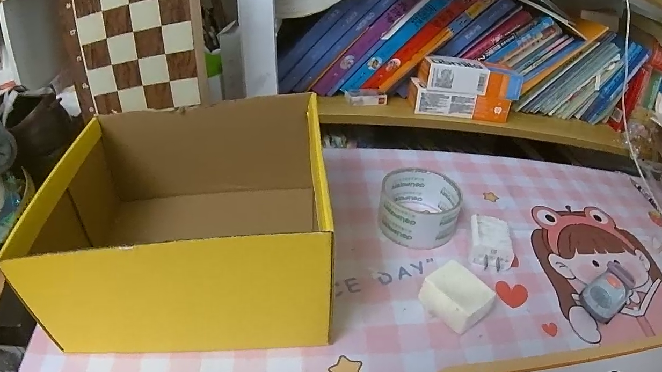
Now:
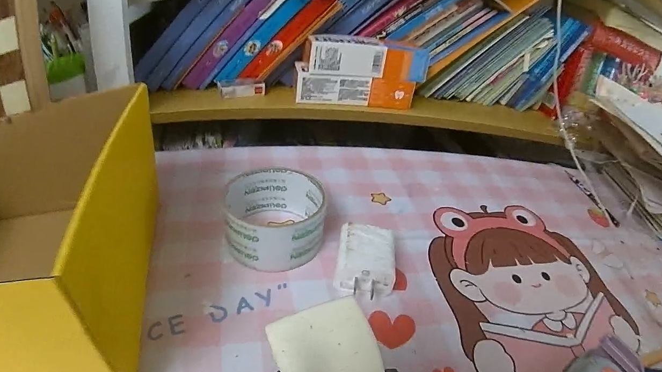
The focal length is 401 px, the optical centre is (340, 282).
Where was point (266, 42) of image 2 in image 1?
[386, 59]
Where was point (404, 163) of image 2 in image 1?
[504, 168]
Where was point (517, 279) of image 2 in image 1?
[596, 264]
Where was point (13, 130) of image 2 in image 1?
[186, 120]
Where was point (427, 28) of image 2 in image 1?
[518, 52]
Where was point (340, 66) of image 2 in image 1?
[452, 85]
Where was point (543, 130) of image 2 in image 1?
[611, 142]
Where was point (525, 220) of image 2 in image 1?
[599, 219]
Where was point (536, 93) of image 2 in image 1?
[605, 109]
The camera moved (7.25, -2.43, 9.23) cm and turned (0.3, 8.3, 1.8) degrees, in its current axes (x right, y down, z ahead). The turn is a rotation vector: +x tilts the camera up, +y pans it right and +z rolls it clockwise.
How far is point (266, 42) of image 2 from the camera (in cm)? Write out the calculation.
Match in image 1: (386, 59)
Lens distortion: too large to triangulate
Depth ≈ 42.0 cm
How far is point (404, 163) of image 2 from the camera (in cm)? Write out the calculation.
Match in image 1: (504, 168)
Lens distortion: too large to triangulate
Depth ≈ 44.5 cm
